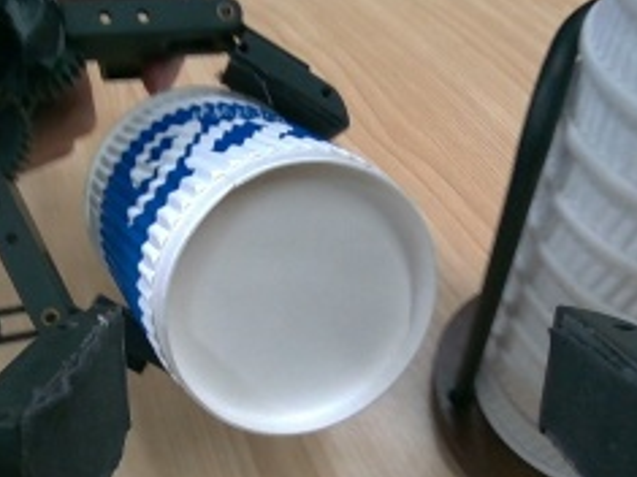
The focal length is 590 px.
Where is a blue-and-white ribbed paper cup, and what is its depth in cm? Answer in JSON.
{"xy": [261, 239], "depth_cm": 12.7}
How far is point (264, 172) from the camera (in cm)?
12.0
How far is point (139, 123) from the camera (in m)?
0.153
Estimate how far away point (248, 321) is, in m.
0.132
